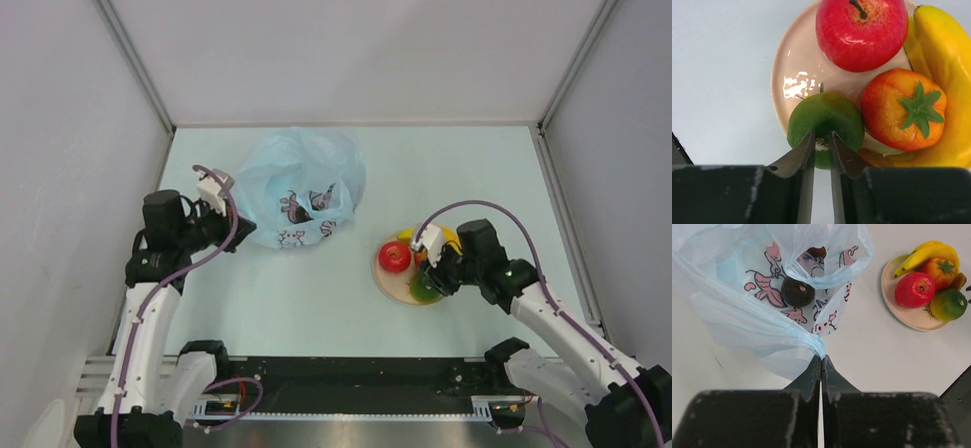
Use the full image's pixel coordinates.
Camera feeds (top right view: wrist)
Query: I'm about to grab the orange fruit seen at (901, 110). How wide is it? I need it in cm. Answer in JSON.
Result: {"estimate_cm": 7.6}
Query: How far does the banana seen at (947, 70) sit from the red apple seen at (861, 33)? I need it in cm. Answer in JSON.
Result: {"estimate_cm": 8.5}
